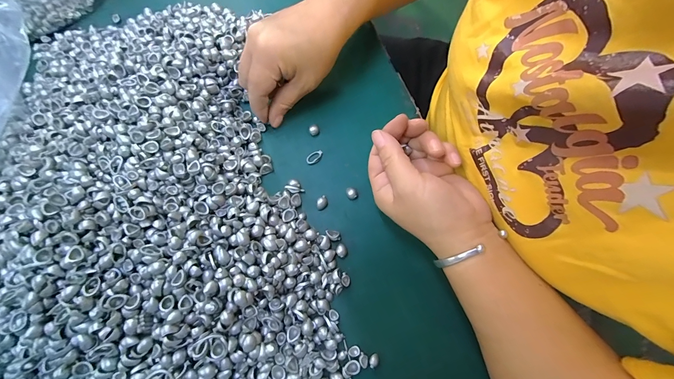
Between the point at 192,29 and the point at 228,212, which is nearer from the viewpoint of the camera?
the point at 228,212

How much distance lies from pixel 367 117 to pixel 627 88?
0.647 ft

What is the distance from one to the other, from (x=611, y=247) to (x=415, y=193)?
10.9 centimetres

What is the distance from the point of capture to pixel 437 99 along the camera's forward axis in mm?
344

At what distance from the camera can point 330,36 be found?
26.0cm

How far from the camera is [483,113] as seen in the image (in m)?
0.231

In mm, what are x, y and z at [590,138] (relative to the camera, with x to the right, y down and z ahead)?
(142, -29, 169)

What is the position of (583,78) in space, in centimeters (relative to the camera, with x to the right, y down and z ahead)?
(13.2, -5.9, 16.2)

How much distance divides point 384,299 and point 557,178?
0.509 ft

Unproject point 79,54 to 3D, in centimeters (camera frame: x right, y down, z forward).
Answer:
(-27.9, -14.6, 32.8)

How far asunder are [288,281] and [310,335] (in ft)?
0.152

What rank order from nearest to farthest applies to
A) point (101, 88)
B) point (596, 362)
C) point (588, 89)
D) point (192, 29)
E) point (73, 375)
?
point (588, 89) → point (596, 362) → point (73, 375) → point (101, 88) → point (192, 29)

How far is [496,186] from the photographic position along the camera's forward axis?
229 mm

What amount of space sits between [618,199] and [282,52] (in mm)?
236

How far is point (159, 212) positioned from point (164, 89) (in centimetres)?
11.9

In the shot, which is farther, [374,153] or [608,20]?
[374,153]

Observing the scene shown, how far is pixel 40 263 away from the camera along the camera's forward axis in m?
0.218

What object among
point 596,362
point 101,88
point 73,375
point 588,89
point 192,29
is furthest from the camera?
point 192,29

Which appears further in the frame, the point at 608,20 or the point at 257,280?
the point at 257,280

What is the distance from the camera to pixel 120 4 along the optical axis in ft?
1.190

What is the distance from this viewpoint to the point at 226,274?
0.237 metres

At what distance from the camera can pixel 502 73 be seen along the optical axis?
0.207 meters

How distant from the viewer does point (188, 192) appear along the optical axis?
10.40 inches
